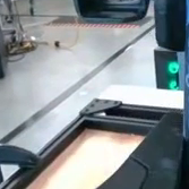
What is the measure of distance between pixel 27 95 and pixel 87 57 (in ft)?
3.005

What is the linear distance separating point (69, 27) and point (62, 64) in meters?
1.507

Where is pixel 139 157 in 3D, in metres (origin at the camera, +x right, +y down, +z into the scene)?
(0.009, 0.013, 0.075)

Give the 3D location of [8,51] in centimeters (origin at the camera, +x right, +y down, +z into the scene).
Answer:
(-92.4, -48.4, 425.8)

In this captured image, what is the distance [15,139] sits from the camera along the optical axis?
2.490m

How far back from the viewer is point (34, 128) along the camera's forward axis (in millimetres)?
2597

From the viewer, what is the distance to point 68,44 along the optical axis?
14.239 feet

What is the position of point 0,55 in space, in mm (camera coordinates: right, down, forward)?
(-840, -361, 3557)

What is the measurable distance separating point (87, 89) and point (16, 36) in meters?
1.828

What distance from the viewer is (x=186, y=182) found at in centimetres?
8.5

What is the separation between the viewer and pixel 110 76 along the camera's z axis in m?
3.276

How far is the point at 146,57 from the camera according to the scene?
3.589m

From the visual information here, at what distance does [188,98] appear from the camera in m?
0.080

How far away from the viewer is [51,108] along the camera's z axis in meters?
2.862

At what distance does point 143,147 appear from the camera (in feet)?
0.263

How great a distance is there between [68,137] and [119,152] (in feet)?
0.315

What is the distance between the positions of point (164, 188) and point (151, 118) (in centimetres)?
60.6
